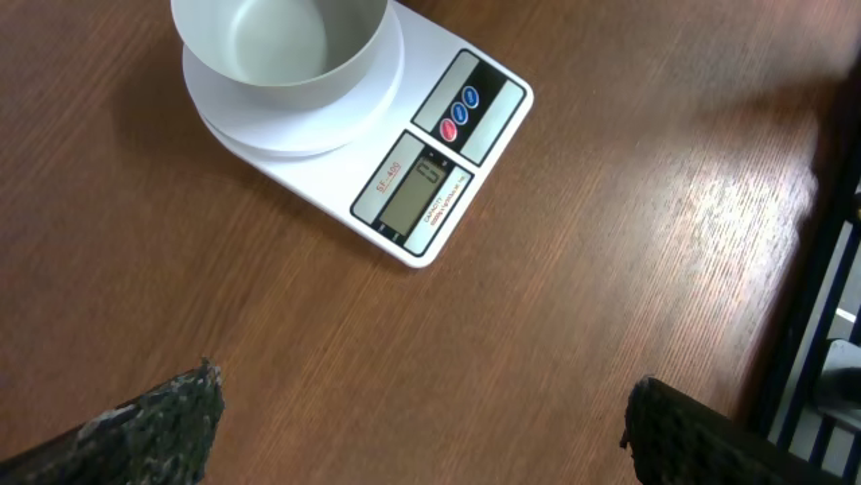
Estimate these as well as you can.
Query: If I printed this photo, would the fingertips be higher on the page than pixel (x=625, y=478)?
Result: Yes
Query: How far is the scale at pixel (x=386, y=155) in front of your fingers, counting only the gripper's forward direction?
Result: 0.212 metres
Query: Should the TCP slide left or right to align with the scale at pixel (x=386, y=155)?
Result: Left
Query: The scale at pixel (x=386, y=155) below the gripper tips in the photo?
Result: No
